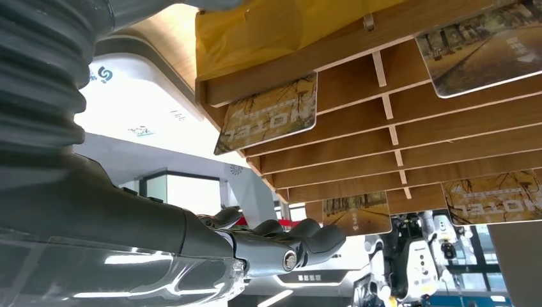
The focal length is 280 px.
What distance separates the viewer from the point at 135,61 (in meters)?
0.19
